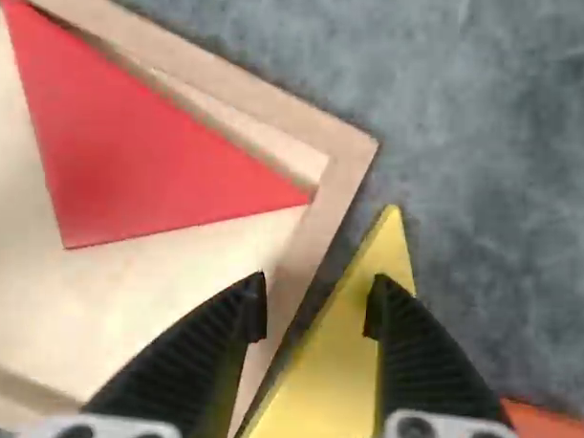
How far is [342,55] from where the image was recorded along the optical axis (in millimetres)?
125

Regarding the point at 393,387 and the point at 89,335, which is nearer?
the point at 393,387

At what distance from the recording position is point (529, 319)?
13.9 cm

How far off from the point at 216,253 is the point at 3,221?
2.50 inches

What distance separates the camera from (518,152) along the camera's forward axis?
0.130 meters

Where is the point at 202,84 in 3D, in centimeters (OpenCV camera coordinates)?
(-2.4, -3.6, 11.6)

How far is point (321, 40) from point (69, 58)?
0.069 metres

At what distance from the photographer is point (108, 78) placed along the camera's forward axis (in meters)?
0.115

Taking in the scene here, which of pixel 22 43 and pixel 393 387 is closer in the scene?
pixel 393 387

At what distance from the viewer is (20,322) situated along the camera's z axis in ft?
0.433

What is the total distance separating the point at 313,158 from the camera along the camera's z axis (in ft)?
0.411

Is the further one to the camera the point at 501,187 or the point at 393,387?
the point at 501,187

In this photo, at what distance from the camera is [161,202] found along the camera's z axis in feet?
0.398

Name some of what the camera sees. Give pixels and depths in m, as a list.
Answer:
- red triangle (147, 169): 0.119 m

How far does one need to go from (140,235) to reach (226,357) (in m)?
0.049

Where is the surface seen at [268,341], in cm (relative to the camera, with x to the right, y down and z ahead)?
(-0.7, 3.7, 13.1)

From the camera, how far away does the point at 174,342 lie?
9.6 centimetres

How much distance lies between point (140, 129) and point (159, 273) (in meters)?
0.043
